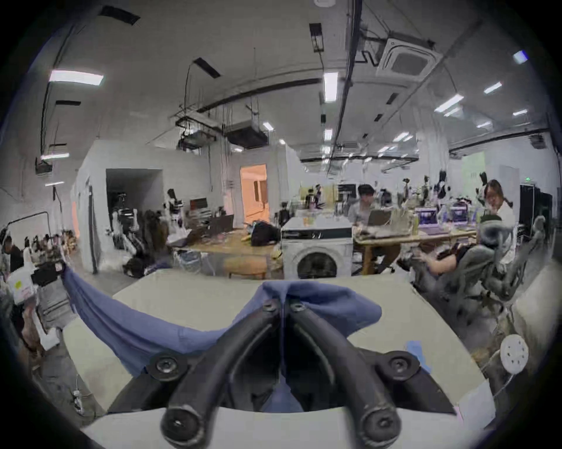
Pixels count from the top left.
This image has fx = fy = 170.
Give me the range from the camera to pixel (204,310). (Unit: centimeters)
76.6 centimeters.
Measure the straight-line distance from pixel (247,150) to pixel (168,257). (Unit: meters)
4.949 meters.
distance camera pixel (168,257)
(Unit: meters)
3.277 meters.
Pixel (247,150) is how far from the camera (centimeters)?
619.7 centimeters.
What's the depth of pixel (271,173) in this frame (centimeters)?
623.7 centimeters.
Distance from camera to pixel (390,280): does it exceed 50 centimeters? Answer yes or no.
Yes.
